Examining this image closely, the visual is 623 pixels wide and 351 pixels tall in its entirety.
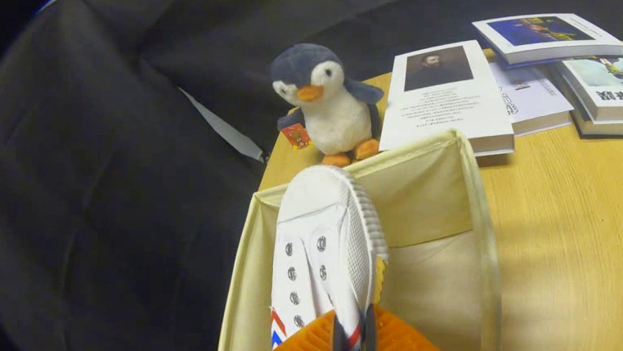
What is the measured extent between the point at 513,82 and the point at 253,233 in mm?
434

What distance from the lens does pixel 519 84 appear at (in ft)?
0.968

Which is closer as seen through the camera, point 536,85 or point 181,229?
point 536,85

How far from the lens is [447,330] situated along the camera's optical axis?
0.661 feet

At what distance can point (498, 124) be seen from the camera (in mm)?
244

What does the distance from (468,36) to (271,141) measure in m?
0.777

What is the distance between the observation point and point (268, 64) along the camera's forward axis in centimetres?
70.7

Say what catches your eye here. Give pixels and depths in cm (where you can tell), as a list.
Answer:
- open cream fabric storage box (469, 227)
- plush penguin (324, 106): 38.3 cm
- white canvas shoe (322, 245)
- wooden table (583, 261)

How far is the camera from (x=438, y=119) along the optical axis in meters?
0.303

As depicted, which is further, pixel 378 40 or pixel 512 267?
pixel 378 40

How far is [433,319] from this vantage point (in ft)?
0.717

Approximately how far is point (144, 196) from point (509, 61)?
0.903 m

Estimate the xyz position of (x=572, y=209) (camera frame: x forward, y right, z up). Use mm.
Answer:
(188, 283, -31)

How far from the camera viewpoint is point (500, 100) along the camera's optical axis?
10.26 inches

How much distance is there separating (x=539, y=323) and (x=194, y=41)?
98.4cm

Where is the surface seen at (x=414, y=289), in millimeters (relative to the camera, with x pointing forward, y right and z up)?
(252, 110, -142)

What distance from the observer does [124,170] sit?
0.634m
